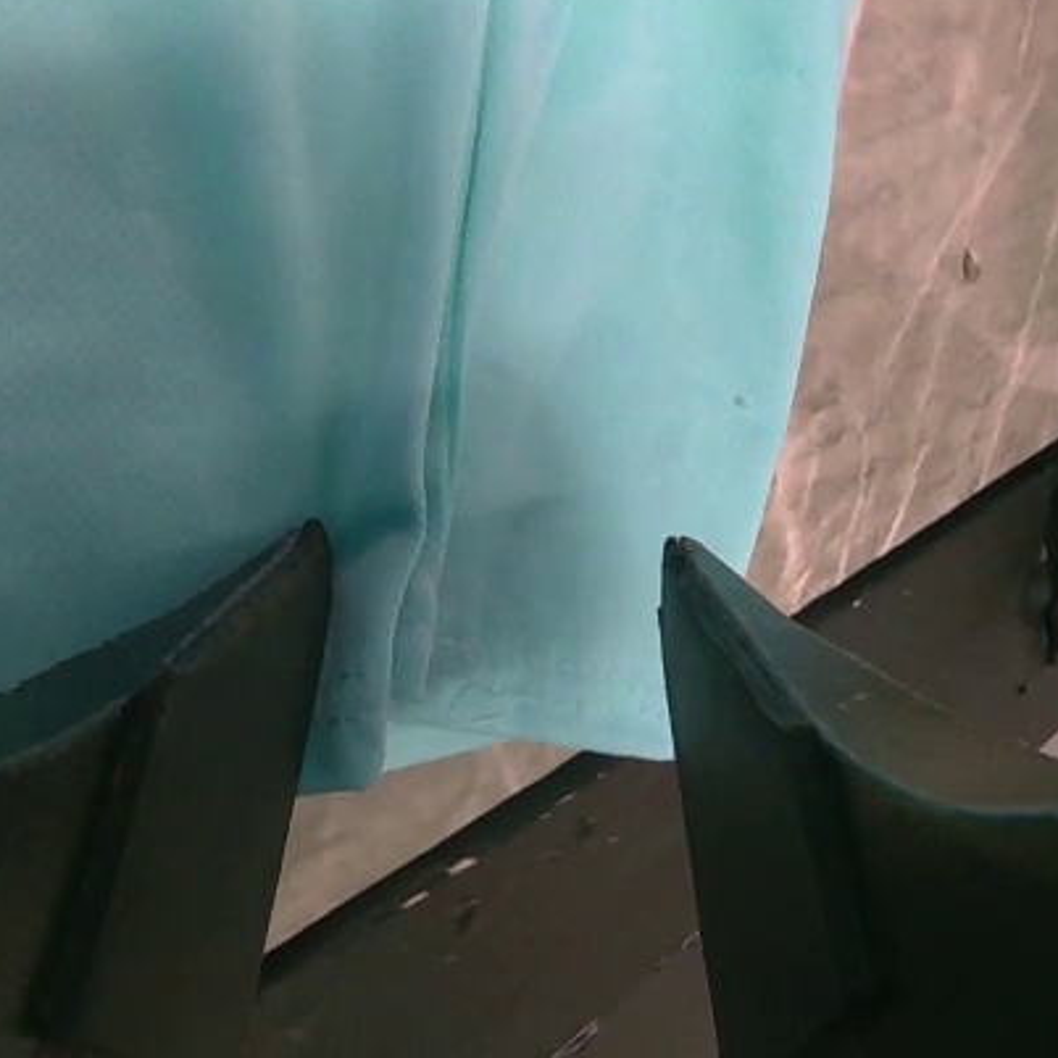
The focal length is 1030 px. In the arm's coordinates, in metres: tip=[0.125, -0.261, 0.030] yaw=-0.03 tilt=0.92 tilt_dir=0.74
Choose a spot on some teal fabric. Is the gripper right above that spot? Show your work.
Teal fabric: at (198, 175)
Spot straight below the gripper: (406, 517)
Offset right in the picture: about -0.027 m
Offset up in the picture: about 0.053 m
Picture right, in the arm's axes = (cos(yaw), sin(yaw)) = (cos(-0.03), sin(-0.03)) = (1.000, -0.030)
Picture up, in the arm's axes = (-sin(yaw), cos(yaw)) = (0.030, 1.000)
Move = offset right * picture right + offset up * picture up = -0.027 * (1.000, -0.030) + 0.053 * (0.030, 1.000) = (-0.025, 0.054) m
Goal = tip + move = (0.125, -0.261) + (-0.025, 0.054) = (0.100, -0.207) m
Distance to move = sqrt((-0.025)^2 + 0.054^2) = 0.060 m
Lined up (within 0.02 m)? 0.060 >= 0.02, so no
